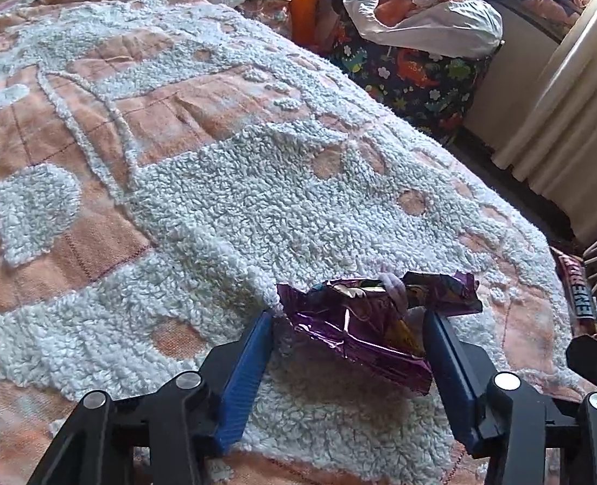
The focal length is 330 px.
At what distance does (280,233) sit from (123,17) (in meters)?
0.303

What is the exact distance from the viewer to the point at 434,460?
99mm

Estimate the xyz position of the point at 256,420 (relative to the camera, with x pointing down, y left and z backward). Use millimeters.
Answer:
(57, 15, -97)

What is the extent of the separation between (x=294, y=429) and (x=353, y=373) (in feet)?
0.100

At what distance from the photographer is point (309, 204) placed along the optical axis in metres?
0.158

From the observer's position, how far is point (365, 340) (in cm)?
10.7

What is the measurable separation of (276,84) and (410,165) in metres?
0.099

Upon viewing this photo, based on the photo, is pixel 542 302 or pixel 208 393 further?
pixel 542 302

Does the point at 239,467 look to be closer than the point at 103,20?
Yes

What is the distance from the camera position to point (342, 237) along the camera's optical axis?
0.151 m

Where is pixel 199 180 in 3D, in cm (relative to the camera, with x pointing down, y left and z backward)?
(-2.8, 4.5, -14.6)

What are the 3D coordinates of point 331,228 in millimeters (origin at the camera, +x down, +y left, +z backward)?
(-7, -15, -154)

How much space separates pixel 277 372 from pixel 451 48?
93.8 centimetres

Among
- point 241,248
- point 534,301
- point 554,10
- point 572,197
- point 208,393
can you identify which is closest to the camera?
point 208,393

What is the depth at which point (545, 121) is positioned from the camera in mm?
853

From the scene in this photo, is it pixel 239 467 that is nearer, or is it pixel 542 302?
pixel 239 467

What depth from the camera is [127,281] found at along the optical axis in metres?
0.112

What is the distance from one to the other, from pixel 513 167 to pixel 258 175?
122.4 centimetres

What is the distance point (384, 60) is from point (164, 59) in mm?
838

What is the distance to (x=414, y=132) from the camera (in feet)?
0.777

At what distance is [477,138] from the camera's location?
3.806ft

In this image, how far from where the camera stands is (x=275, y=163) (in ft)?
0.540

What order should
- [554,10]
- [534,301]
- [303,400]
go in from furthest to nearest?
[554,10] → [534,301] → [303,400]
